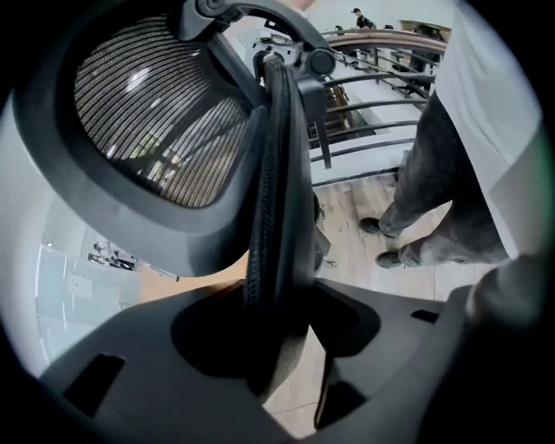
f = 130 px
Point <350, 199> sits 99.6 centimeters from the camera.
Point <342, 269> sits 85.8 centimeters from the camera.
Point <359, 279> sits 77.9 centimeters from the camera.
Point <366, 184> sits 96.7 centimeters from the camera.
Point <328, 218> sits 104.1 centimeters from the camera.
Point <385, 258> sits 71.6 centimeters from the camera.
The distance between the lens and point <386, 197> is 86.3 centimeters.
